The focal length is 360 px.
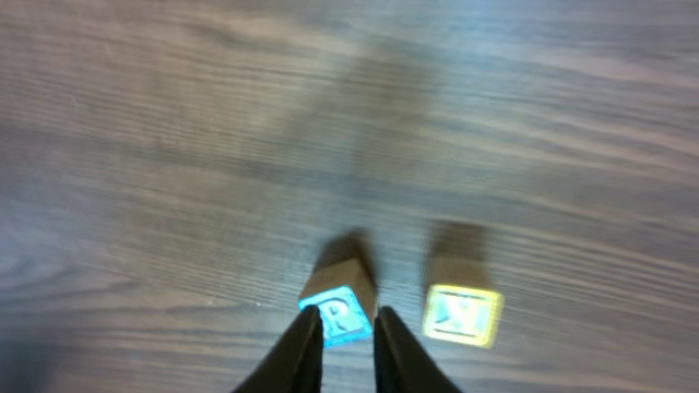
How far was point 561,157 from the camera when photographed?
6.54 inches

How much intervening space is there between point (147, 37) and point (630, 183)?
0.819ft

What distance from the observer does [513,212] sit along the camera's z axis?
17.7cm

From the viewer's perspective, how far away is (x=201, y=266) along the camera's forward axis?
216 millimetres

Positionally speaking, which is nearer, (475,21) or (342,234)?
(475,21)

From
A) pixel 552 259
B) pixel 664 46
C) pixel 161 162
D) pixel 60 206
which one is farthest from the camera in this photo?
pixel 60 206

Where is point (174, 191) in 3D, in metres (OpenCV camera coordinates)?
(-0.100, -0.002, 0.205)

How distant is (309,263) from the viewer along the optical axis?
0.668 ft

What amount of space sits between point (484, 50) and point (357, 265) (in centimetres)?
12.1

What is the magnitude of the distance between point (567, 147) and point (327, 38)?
0.124 metres

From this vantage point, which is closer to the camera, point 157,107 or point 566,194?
point 566,194

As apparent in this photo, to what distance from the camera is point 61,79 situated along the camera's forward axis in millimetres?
197

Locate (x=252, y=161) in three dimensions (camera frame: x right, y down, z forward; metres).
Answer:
(-0.051, -0.018, 0.192)

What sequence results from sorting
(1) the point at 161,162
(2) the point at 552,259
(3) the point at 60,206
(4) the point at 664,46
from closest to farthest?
(4) the point at 664,46 < (2) the point at 552,259 < (1) the point at 161,162 < (3) the point at 60,206

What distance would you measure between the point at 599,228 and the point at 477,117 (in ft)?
0.269

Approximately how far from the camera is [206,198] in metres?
0.203

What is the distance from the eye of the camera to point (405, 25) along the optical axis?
161 millimetres

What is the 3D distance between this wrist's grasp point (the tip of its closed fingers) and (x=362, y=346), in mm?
133

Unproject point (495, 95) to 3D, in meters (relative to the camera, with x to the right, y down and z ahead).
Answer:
(0.069, -0.046, 0.163)

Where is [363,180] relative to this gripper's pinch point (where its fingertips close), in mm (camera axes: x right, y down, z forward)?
(9, -42, 90)

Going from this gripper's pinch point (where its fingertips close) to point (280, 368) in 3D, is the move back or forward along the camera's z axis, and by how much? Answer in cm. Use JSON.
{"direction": "back", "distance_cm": 3.3}

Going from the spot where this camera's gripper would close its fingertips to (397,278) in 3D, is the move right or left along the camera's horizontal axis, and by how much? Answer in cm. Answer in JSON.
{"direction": "right", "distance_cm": 2.8}

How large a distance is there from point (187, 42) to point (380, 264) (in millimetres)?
155

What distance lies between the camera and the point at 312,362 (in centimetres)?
8.0

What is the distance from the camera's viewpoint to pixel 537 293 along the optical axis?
0.187 metres

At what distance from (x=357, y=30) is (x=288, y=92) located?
4.5 centimetres
